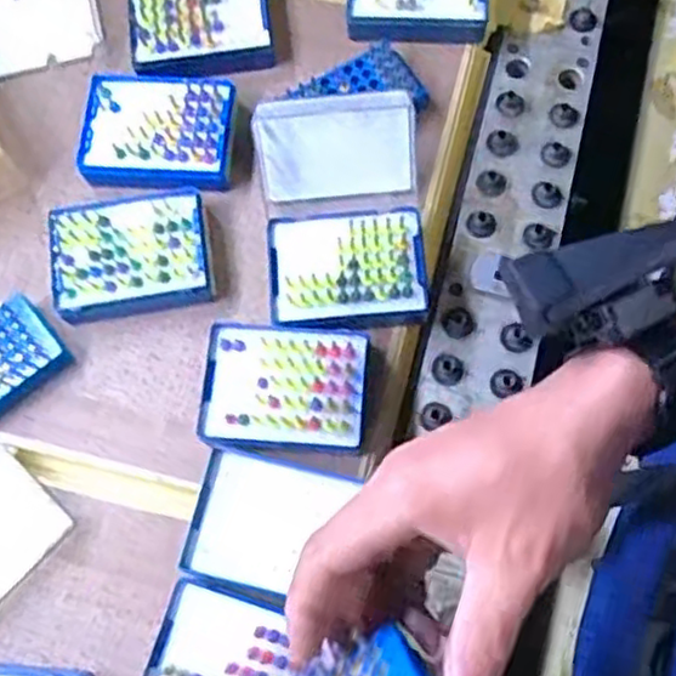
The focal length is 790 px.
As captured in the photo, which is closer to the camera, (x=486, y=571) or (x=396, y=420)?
(x=486, y=571)

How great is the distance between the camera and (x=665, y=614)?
1.179 ft

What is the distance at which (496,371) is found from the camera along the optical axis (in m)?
0.55

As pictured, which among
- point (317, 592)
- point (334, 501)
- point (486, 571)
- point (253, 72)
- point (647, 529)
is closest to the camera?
point (486, 571)

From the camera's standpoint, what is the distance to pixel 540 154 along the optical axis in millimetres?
597

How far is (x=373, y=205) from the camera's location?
552 mm

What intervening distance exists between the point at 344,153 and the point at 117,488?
0.899ft

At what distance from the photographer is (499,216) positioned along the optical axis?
584 millimetres

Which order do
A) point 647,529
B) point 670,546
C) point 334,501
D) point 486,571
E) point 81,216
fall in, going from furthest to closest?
point 81,216 → point 334,501 → point 647,529 → point 670,546 → point 486,571

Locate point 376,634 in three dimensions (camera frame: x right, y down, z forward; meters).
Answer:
(0.016, 0.125, 0.335)

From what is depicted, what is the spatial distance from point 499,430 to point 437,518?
0.136 feet

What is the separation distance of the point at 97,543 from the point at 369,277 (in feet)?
0.81

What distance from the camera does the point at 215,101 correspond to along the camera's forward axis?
58.1cm

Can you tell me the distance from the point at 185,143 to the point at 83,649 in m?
0.34

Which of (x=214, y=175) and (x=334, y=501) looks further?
(x=214, y=175)

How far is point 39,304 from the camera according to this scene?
564 millimetres

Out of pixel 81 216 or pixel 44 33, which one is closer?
pixel 81 216

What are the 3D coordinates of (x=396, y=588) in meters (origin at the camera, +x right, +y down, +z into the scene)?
(0.026, 0.113, 0.358)

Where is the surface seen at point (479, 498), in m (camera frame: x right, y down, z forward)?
(0.053, 0.060, 0.295)

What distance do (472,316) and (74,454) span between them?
0.946ft

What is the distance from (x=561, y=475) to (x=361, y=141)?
12.54 inches

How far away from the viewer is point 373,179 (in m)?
0.57

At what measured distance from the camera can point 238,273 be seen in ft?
1.85
